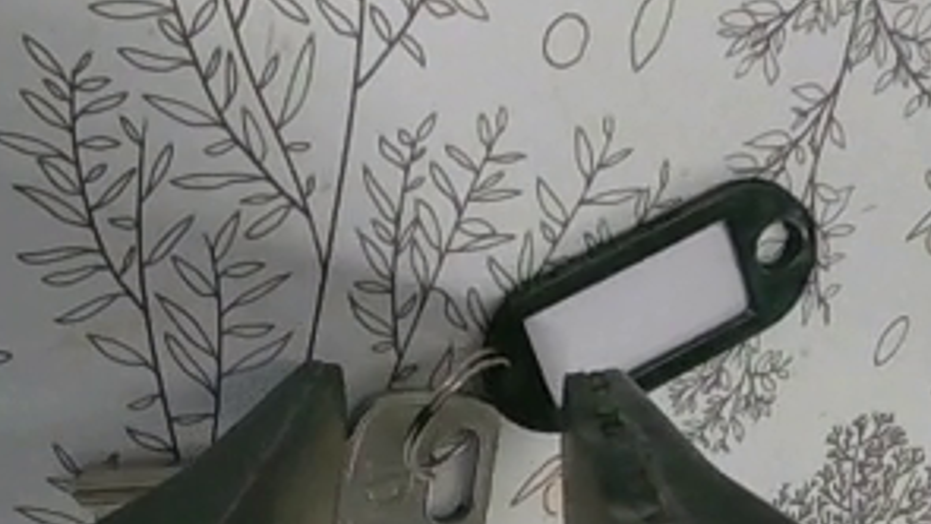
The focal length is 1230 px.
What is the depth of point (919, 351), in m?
0.180
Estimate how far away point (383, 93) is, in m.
0.141
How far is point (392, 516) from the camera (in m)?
0.160
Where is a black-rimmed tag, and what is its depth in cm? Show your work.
Pixel: (730, 222)
Edges: (486, 383), (813, 225)
Size in pixels = sqrt((813 - 486)^2 + (383 - 225)^2) = 363 px
Physical size ≈ 4.9 cm
Distance = focal length * physical size / size in pixels = 1230 * 4.9 / 363 = 16.6 cm
